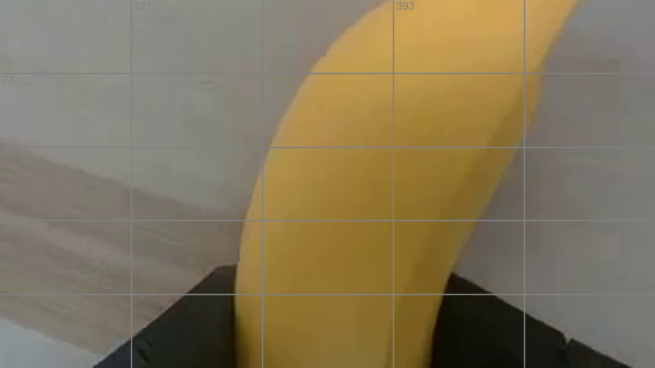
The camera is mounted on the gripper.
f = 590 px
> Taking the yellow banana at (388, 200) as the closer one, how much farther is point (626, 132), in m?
roughly 0.026 meters
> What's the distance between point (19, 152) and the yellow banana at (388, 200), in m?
roughly 0.077 meters
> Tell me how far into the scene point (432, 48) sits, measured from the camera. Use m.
roughly 0.079 meters
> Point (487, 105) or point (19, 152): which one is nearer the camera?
point (487, 105)
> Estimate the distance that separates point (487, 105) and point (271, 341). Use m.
roughly 0.044 meters
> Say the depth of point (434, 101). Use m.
roughly 0.078 meters
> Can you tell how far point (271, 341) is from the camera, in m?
roughly 0.086 meters
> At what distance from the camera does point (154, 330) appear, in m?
roughly 0.075 meters
